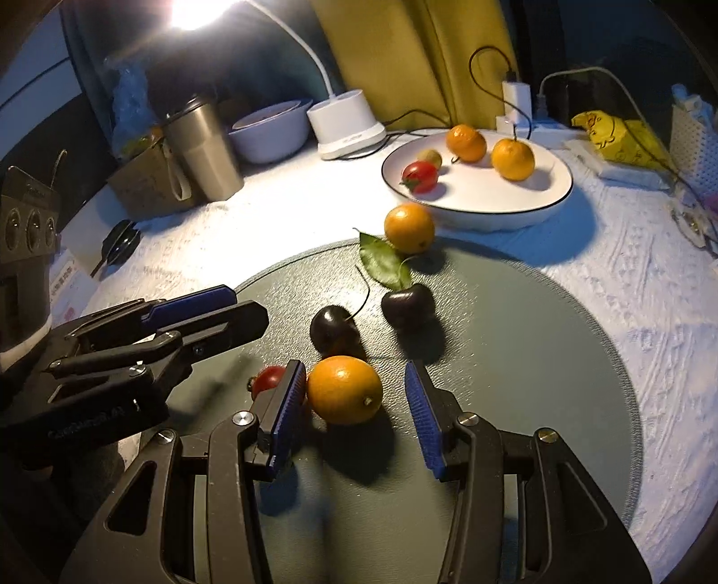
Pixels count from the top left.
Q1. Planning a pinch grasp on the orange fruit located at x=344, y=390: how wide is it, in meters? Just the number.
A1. 0.031

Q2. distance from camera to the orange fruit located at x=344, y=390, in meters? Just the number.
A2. 0.102

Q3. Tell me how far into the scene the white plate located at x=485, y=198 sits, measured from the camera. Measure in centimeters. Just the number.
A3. 20.9

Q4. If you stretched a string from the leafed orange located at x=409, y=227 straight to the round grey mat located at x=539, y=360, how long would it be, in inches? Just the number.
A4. 4.4

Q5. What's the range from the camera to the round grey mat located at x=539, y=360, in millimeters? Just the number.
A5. 118

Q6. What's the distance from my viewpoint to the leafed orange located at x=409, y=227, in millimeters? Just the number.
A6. 171

